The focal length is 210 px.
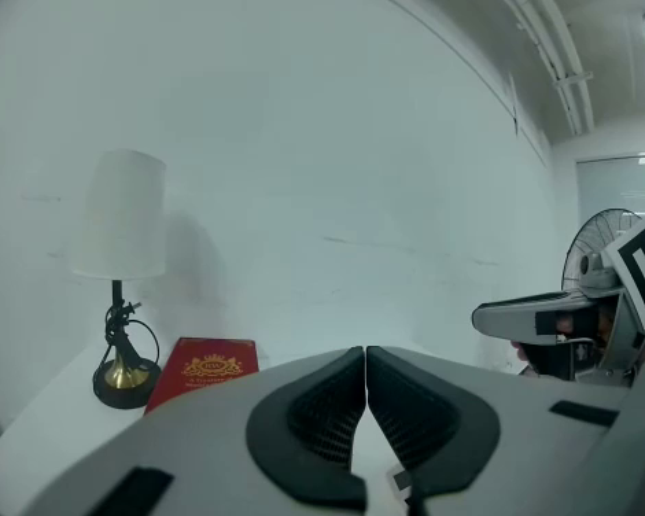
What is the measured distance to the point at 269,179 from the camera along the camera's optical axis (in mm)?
446

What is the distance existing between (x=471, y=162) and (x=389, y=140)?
1.557ft

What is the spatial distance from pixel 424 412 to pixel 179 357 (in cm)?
43.5

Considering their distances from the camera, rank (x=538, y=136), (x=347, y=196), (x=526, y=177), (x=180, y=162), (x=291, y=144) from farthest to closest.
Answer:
(x=538, y=136) > (x=526, y=177) > (x=347, y=196) > (x=291, y=144) > (x=180, y=162)

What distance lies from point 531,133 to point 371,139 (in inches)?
74.38

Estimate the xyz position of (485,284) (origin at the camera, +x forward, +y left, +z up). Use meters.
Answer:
(0.791, -0.760, -0.135)

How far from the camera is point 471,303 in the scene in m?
0.755

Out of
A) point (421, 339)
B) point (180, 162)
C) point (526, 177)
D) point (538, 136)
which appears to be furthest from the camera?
point (538, 136)

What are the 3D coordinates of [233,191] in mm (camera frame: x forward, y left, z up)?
(424, 191, 139)

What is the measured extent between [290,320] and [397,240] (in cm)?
37.1

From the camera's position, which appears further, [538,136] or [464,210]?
[538,136]

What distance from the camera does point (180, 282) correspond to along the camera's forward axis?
0.401m

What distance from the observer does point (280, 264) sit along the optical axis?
0.472m

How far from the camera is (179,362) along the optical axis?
32.6cm

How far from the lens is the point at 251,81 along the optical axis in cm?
40.2

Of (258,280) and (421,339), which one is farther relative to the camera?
(421,339)

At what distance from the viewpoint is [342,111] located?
0.488 metres

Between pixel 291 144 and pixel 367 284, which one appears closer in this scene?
pixel 291 144

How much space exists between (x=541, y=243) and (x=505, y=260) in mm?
879

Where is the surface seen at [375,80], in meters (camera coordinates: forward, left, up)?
(0.515, -0.147, 0.566)

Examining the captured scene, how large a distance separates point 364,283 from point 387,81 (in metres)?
0.660

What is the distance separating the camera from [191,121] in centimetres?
37.3

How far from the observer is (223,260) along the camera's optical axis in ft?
1.405
